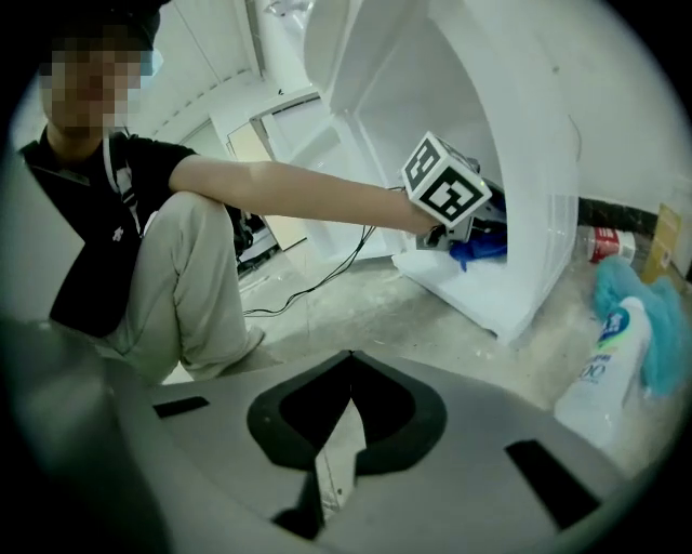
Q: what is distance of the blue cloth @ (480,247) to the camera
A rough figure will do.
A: approximately 21 cm
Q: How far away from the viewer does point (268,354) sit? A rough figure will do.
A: approximately 38 cm
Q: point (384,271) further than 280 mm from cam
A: yes
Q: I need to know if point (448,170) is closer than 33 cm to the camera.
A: yes
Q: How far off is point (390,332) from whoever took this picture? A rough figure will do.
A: approximately 27 cm
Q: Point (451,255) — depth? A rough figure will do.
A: approximately 25 cm
